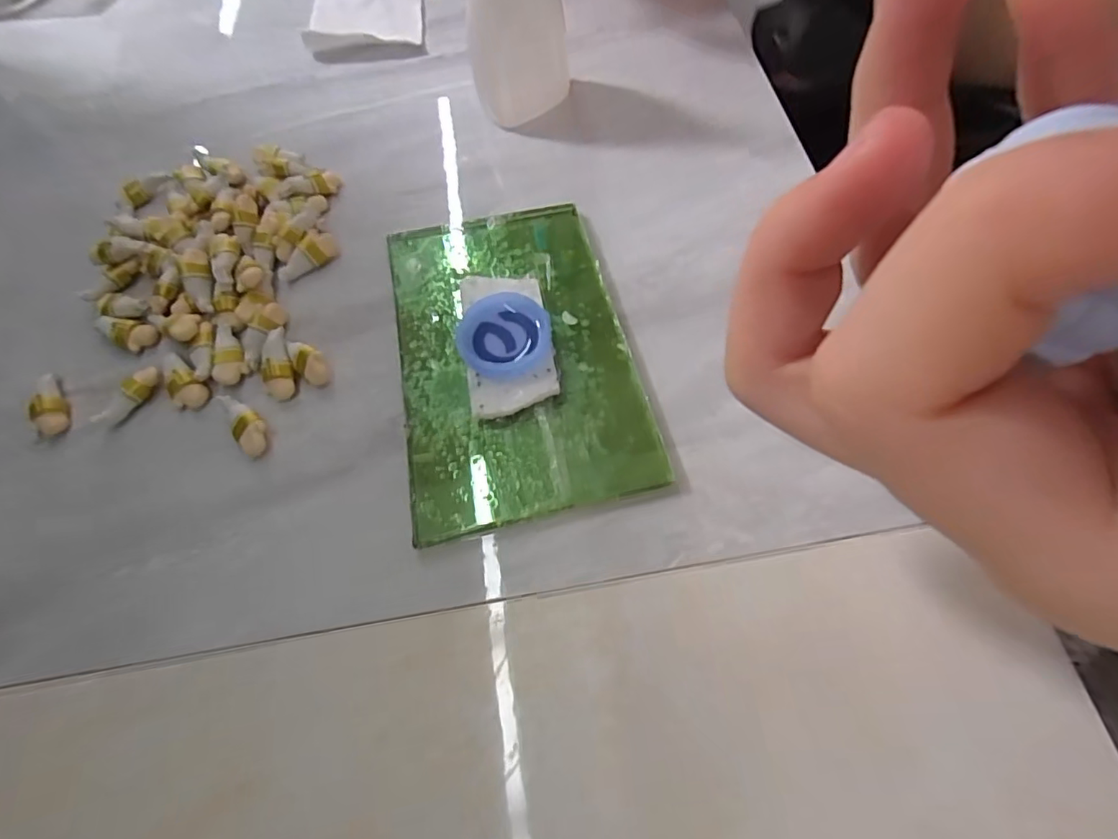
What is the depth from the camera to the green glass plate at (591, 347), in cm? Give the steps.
Opposite edges: (469, 221), (542, 516)
Actual size across the view ≈ 8.9 cm
Apparent size = √((542 - 469)² + (516 - 221)²) = 304 px
Focal length ≈ 560 px
Distance from the camera = focal length · actual size / apparent size = 560 · 8.9 / 304 = 16.4 cm
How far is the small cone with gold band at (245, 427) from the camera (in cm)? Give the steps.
Opposite edges: (229, 395), (256, 459)
Actual size across the view ≈ 2.0 cm
Apparent size = √((256 - 229)² + (459 - 395)²) = 69 px
Distance from the camera = focal length · actual size / apparent size = 560 · 2.0 / 69 = 16.2 cm
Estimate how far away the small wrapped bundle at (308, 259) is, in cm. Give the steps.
Opposite edges: (277, 274), (337, 244)
Actual size across the view ≈ 2.2 cm
Apparent size = √((337 - 277)² + (274 - 244)²) = 67 px
Distance from the camera = focal length · actual size / apparent size = 560 · 2.2 / 67 = 18.4 cm
